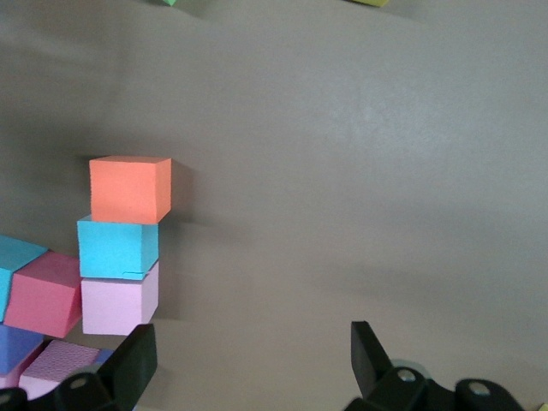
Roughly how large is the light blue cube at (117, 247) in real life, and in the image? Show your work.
Actual size: about 7.9 cm
Edges: (79, 246), (157, 250)
Apparent size = sqrt((157 - 79)^2 + (250 - 246)^2) = 78 px
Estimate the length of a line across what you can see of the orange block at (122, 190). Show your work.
Actual size: about 7.7 cm
Edges: (91, 190), (170, 190)
Apparent size = 170 - 91 = 79 px
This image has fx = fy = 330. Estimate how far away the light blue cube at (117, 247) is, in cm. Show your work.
Depth = focal length * actual size / apparent size = 330 * 7.9 / 78 = 33.4 cm
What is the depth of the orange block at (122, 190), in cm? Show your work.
Depth = focal length * actual size / apparent size = 330 * 7.7 / 79 = 32.2 cm
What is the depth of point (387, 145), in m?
0.38
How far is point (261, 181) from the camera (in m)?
0.38
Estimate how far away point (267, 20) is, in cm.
34.1
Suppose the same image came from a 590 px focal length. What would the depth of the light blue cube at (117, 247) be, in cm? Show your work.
Depth = focal length * actual size / apparent size = 590 * 7.9 / 78 = 59.8 cm
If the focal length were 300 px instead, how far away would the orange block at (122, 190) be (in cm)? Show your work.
Depth = focal length * actual size / apparent size = 300 * 7.7 / 79 = 29.2 cm
